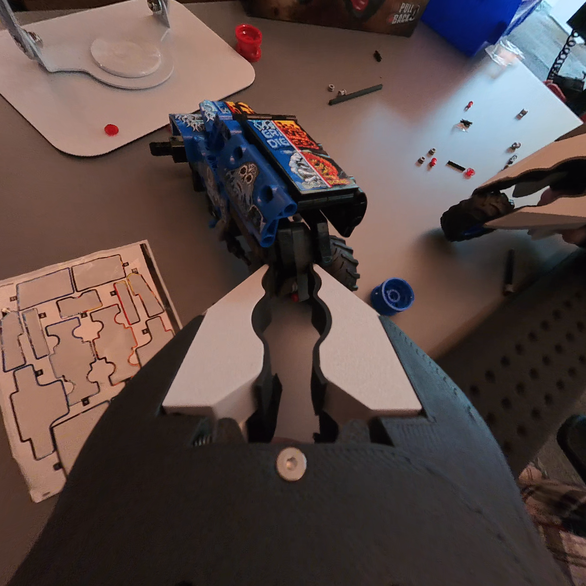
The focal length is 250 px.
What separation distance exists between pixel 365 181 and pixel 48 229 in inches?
11.46

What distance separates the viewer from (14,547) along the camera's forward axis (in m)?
0.13

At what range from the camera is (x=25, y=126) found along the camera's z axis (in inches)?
8.32

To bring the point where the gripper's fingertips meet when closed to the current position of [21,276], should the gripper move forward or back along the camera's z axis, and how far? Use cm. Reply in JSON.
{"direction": "forward", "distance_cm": 2.1}

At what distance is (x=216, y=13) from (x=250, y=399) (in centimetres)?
46.5

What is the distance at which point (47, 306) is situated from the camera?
0.17m

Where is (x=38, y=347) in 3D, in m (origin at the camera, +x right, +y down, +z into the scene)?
(-0.164, 0.035, 0.159)

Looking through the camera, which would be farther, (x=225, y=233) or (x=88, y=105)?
(x=88, y=105)

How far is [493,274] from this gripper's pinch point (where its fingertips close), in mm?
247

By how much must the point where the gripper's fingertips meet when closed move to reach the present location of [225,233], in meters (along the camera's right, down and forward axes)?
(-0.047, -0.025, 0.017)

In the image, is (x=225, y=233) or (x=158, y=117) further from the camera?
(x=158, y=117)

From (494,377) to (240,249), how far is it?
0.751 ft

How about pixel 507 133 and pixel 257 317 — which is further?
pixel 507 133

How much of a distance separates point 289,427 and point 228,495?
0.484 ft

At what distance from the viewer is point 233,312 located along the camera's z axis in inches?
3.76

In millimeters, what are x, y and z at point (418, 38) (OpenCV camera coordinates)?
(204, -411, 397)

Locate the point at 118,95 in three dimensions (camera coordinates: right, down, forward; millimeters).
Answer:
(-168, -191, 237)

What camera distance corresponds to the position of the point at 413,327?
0.23 metres

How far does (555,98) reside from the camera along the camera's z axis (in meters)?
0.43

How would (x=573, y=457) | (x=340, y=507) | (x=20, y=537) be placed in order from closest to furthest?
1. (x=340, y=507)
2. (x=20, y=537)
3. (x=573, y=457)

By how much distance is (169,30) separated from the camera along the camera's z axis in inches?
11.03

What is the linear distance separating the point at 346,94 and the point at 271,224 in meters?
0.30

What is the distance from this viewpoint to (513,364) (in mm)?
211

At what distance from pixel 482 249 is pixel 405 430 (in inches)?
11.72

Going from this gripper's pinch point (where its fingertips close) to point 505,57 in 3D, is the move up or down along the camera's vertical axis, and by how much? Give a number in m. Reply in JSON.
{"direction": "up", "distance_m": 0.376}

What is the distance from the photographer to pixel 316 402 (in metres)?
0.08

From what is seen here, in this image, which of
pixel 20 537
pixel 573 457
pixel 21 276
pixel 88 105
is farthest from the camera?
pixel 573 457
